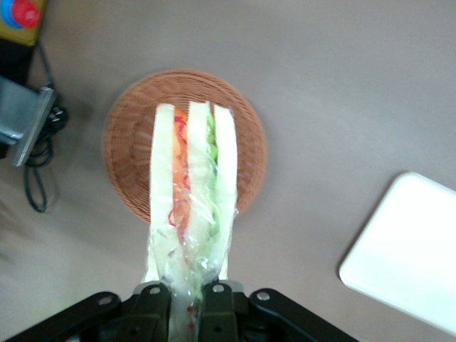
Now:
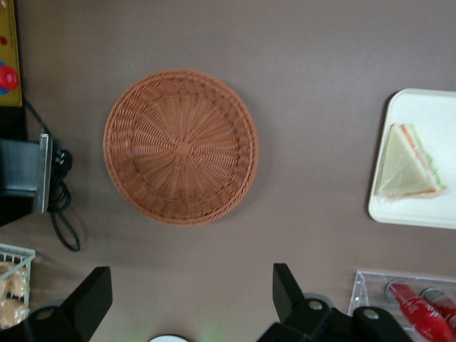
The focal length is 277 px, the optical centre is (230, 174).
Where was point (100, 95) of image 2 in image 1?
[121, 66]
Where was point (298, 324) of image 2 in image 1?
on the gripper
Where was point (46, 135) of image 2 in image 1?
[50, 90]
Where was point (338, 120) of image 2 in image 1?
[343, 178]
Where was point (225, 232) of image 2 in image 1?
hidden
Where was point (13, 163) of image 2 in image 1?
[3, 103]
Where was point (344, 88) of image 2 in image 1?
[360, 151]
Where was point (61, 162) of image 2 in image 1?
[55, 119]
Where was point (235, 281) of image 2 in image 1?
hidden
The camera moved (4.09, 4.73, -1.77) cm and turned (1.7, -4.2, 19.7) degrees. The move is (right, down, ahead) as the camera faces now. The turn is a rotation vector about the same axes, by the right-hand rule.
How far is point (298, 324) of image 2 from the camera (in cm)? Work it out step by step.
Same point in image 1: it moves with the camera, so can't triangulate
Estimated depth ≈ 9.0 cm
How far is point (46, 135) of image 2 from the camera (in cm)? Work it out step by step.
Same point in image 1: (50, 90)
Lens distortion: small
Corrected for the turn = (50, 90) rotated by (-1.7, 4.2, -19.7) degrees = (63, 161)
Parallax in y = 161 − 135 = 26 px
Pixels from centre = 161 − 174 = -13 px
Depth = (focal length × move down − pixels from centre × move ahead) / parallax = (277 × 4.73 − (-13) × (-1.77)) / 26 = (1310.21 − 23.01) / 26 = 1287.2 / 26 = 49.5 cm
